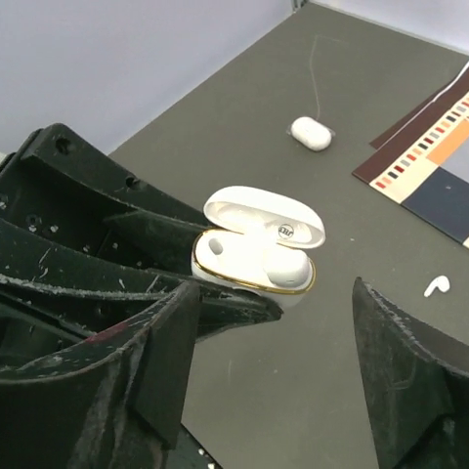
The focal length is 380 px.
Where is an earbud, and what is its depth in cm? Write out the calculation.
Pixel: (287, 266)
Opposite edges: (263, 267), (310, 267)
Apparent size = 310 - 263 = 47 px
Real size ~ 2.0 cm
Depth = focal length * real size / apparent size = 380 * 2.0 / 47 = 16.2 cm
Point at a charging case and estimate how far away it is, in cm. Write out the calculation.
Pixel: (261, 220)
Opposite edges: (208, 230), (310, 260)
Apparent size = sqrt((310 - 208)**2 + (260 - 230)**2) = 106 px
Real size ~ 4.5 cm
Depth = focal length * real size / apparent size = 380 * 4.5 / 106 = 16.1 cm
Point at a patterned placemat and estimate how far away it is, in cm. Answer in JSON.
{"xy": [428, 161], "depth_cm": 53.6}
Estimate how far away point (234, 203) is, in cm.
15.7
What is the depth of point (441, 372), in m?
0.07
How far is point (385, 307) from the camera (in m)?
0.11
